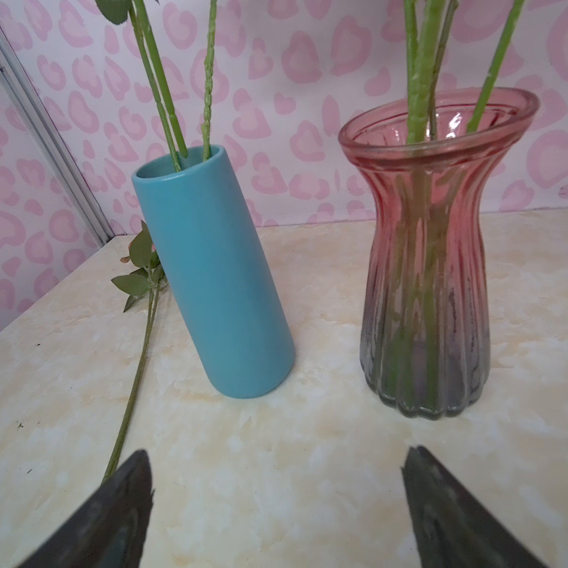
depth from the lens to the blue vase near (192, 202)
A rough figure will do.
Roughly 22 cm from the viewpoint.
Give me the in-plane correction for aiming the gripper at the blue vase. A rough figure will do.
5 cm left and 4 cm up.
